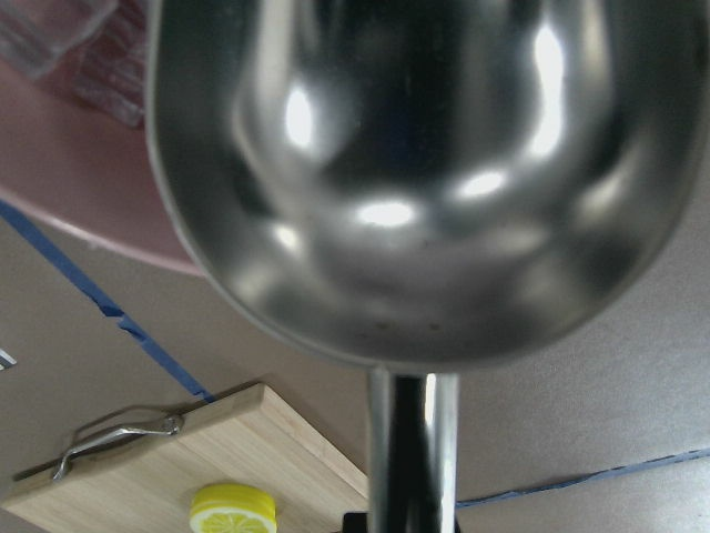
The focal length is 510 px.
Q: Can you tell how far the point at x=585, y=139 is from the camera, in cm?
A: 10.1 cm
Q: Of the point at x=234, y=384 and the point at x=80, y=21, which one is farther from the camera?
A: the point at x=234, y=384
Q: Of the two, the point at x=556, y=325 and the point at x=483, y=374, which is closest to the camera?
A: the point at x=556, y=325
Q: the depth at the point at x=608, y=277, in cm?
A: 8.3 cm
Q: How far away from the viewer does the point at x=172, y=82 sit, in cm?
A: 9.6 cm
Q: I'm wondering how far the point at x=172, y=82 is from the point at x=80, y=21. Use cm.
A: 5.0 cm
